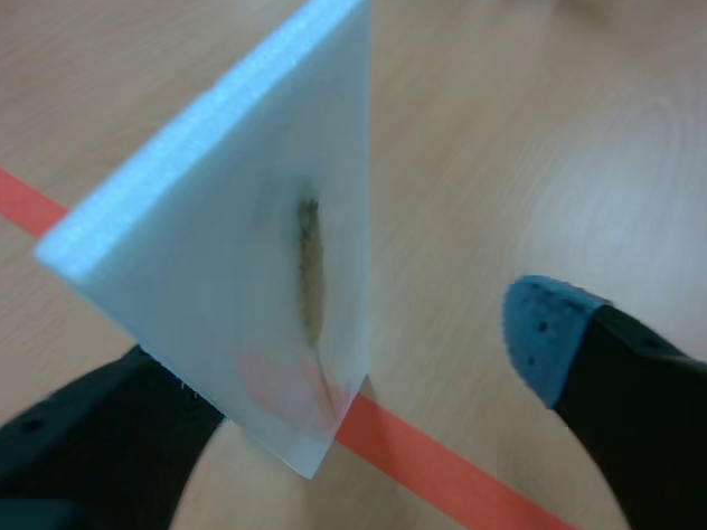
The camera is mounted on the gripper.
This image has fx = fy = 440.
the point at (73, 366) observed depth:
7 inches
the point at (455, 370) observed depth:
7 inches
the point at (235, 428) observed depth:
6 inches
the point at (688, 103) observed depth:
10 inches
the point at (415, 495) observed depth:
6 inches
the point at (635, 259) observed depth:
8 inches
